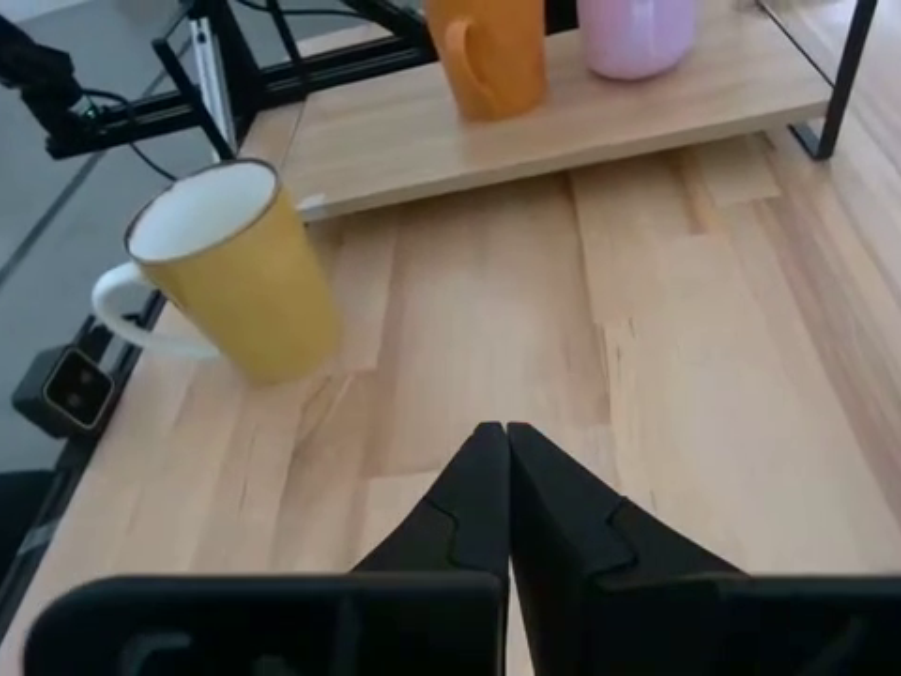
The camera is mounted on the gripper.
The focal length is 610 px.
To get to the light purple mug at (637, 30), must the orange mug at (487, 30) move right or left in the picture? Answer: right
Versus the yellow mug at (220, 250), is the orange mug at (487, 30) further right or further left in the image? Answer: right
To put the light purple mug at (637, 30) where the white handle is, should it go right or left in the photo? Answer: left
Relative to the white handle, is the orange mug at (487, 30) up or down in the image? Answer: up
Does the yellow mug at (220, 250) come in wider than 20 centimetres? (Y/N) Answer: N
To drag the light purple mug at (637, 30) across to the white handle, does it go up or down in the image? Answer: down
